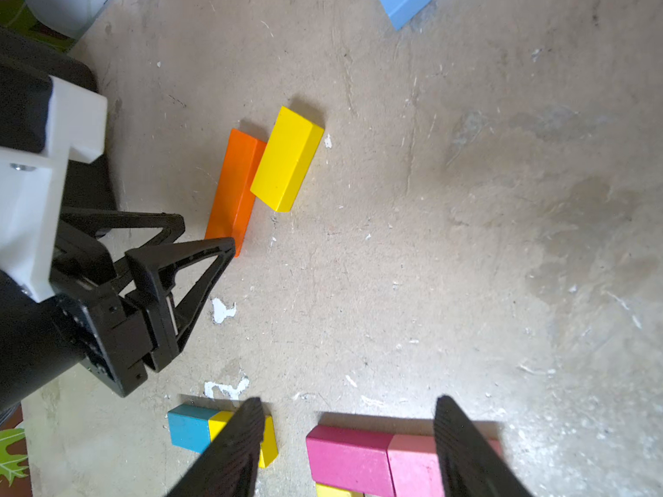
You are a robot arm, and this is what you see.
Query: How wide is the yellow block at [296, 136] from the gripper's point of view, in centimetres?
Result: 3.2 cm
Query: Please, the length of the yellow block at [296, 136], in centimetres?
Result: 5.9 cm
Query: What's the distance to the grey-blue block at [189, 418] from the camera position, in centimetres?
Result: 26.2 cm
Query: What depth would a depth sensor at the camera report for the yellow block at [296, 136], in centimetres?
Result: 19.3 cm
